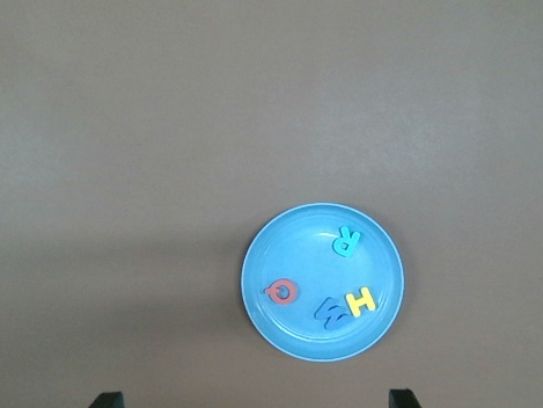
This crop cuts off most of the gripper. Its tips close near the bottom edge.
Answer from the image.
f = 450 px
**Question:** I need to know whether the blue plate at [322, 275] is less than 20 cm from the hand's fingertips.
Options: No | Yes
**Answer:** No

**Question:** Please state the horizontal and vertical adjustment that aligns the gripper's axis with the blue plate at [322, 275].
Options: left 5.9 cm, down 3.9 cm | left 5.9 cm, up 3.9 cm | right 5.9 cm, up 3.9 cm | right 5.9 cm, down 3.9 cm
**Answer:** right 5.9 cm, down 3.9 cm

